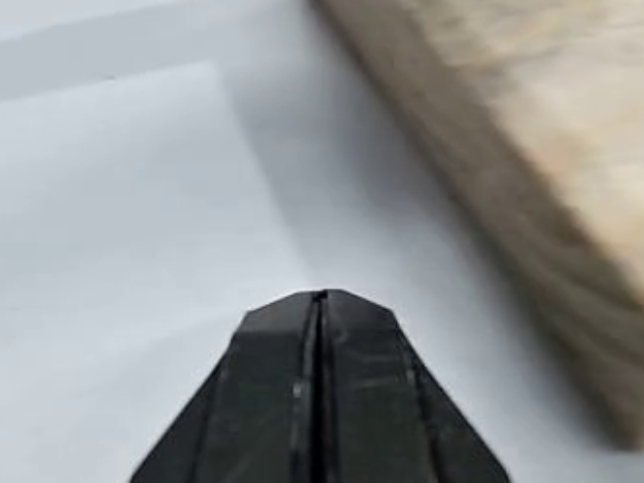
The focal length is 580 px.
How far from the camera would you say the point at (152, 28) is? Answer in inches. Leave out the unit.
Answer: 6.0
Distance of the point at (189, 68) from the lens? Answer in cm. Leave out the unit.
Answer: 14.1
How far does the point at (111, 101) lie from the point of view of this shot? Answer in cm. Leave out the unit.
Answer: 13.7
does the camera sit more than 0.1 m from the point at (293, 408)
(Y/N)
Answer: N
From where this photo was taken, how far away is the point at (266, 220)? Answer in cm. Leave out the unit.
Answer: 11.0
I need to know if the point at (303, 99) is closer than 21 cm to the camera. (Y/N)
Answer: Y
